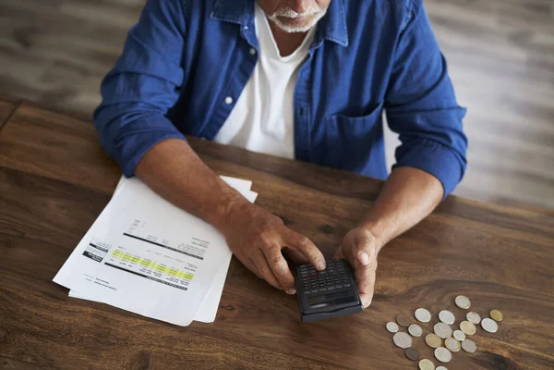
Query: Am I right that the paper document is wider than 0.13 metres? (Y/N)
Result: Y
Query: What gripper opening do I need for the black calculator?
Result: Best guess: 0.08 metres.
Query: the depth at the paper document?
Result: I'd say 1.23 metres.
